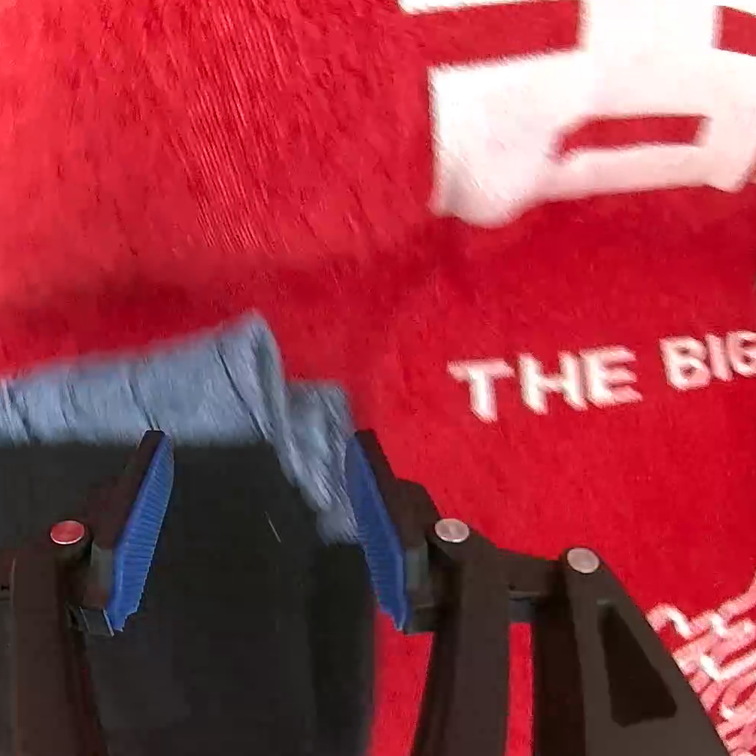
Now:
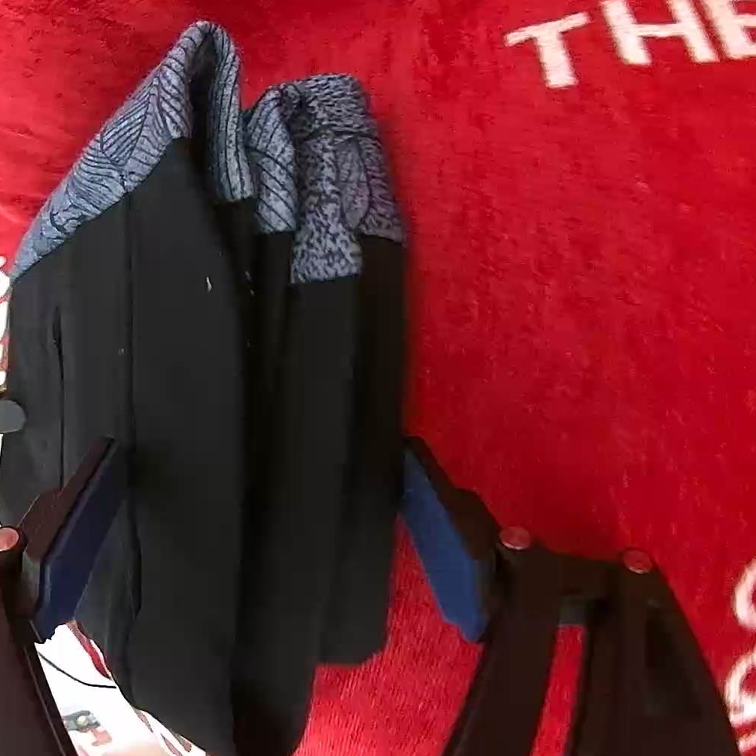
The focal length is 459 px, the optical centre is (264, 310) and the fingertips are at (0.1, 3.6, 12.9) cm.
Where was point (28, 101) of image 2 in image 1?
out of view
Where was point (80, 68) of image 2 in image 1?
[69, 270]
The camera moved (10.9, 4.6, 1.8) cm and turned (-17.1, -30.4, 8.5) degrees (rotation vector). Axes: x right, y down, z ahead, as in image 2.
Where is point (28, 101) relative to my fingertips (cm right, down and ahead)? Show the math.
Match in image 1: out of view, so can't triangulate
Depth by eye ≈ 22.7 cm
Right of the camera ≈ -14.0 cm
Down from the camera ≈ -12.4 cm
Offset = (right, down, depth) - fingertips = (-14.0, -12.4, 22.7) - (0.1, 3.6, 12.9) = (-14.1, -16.0, 9.8) cm
If I closed now, would that point be between the fingertips? no
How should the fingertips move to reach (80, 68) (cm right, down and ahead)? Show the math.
Match in image 1: (69, 270)
Lens distortion: too large to triangulate
Depth by eye ≈ 20.0 cm
Right of the camera ≈ -9.5 cm
Down from the camera ≈ -12.5 cm
Offset = (right, down, depth) - fingertips = (-9.5, -12.5, 20.0) - (0.1, 3.6, 12.9) = (-9.6, -16.1, 7.1) cm
If I closed now, would that point be between the fingertips? no
